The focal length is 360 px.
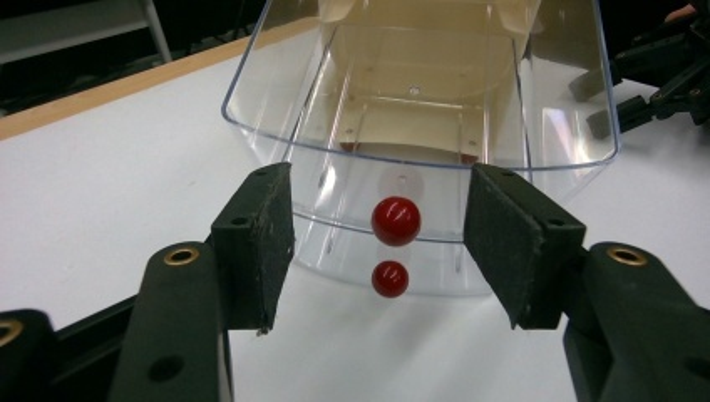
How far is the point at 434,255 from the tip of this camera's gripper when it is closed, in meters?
0.12

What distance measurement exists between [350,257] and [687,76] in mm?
279

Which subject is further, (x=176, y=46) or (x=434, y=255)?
(x=176, y=46)

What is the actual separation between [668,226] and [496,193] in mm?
229

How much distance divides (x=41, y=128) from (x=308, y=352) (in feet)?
1.08

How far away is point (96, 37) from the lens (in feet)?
5.75

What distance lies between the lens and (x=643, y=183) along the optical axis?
274 millimetres

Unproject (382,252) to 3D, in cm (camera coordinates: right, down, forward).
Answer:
(1.8, 3.2, 22.2)

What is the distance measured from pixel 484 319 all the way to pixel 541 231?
0.420 feet

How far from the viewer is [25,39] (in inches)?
63.94

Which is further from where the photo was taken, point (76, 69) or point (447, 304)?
point (76, 69)

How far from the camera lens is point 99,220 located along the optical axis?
0.787 feet

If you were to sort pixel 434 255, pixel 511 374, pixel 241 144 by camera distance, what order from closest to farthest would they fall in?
1. pixel 511 374
2. pixel 434 255
3. pixel 241 144

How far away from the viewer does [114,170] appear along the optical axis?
0.916ft

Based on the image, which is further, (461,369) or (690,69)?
(690,69)

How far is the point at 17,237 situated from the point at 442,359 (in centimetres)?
26.7

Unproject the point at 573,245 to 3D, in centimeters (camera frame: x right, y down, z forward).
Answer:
(4.7, 1.0, 7.6)

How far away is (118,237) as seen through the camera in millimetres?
229

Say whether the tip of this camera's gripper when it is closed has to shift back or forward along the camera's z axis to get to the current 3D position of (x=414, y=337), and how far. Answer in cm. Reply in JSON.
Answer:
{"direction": "forward", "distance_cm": 6.8}

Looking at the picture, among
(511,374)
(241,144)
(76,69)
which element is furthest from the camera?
(76,69)

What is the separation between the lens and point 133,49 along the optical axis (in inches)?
79.90

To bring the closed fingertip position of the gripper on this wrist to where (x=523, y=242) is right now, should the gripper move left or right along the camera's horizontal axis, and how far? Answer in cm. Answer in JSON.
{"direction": "right", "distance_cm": 2.8}

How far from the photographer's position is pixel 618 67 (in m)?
0.34

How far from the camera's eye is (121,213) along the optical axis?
0.24 meters

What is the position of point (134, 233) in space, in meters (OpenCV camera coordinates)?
(-0.140, 0.021, 0.231)

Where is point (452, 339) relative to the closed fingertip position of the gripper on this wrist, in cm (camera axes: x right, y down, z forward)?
(3.9, 6.3, 6.8)

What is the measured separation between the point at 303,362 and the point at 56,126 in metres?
0.32
